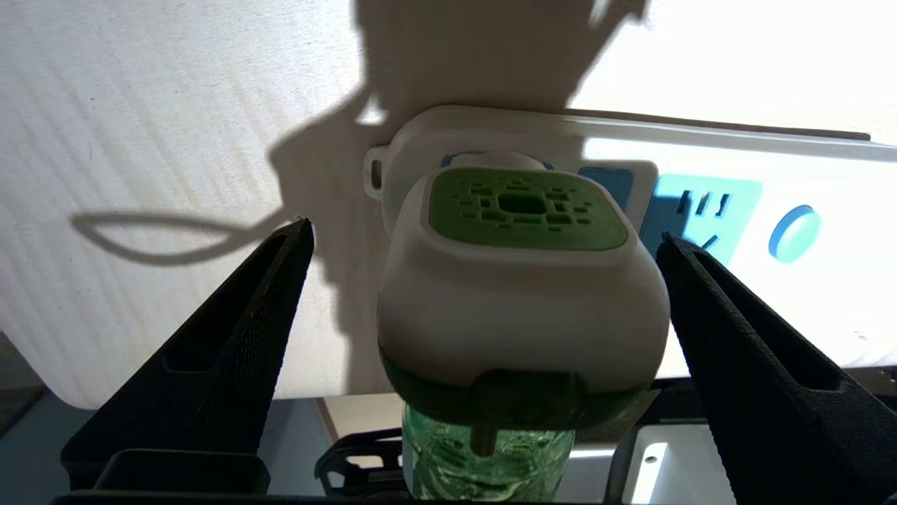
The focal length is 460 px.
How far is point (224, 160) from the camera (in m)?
0.164
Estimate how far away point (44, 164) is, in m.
0.165
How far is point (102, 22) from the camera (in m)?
0.140
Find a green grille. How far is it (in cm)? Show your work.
Position in the image: (496, 207)
Opposite edges: (430, 204), (616, 214)
Apparent span = sqrt((616 - 430)^2 + (214 - 204)^2) = 186 px
Physical span ≈ 3.5 cm
Depth = focal length * physical span / apparent span = 460 * 3.5 / 186 = 8.7 cm
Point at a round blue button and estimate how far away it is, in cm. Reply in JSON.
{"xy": [795, 232], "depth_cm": 14.7}
